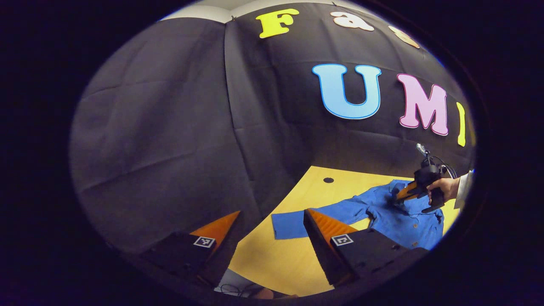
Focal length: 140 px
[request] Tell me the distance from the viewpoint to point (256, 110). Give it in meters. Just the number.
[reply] 0.670
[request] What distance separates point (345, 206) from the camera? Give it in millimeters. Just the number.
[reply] 415
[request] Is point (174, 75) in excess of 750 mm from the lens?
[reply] No
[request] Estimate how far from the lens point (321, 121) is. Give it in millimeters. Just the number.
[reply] 602
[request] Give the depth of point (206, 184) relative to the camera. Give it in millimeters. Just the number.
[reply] 604
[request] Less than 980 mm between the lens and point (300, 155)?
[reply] Yes
